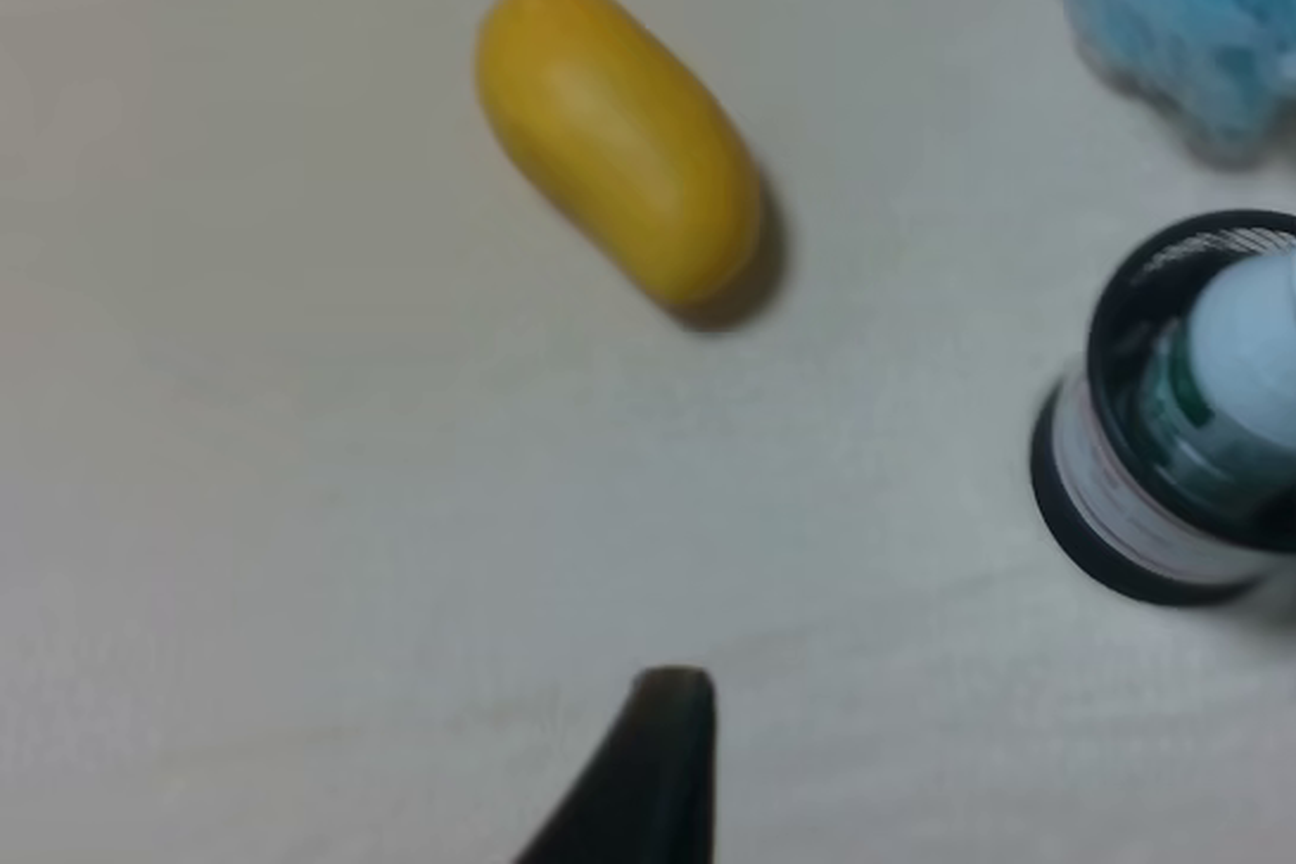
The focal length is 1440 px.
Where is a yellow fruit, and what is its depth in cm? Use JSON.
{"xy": [599, 110], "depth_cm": 42.2}
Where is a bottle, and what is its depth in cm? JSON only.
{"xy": [1278, 376], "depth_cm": 32.8}
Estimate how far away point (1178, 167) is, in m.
0.481
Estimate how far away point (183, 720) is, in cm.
41.0
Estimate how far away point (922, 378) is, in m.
0.451
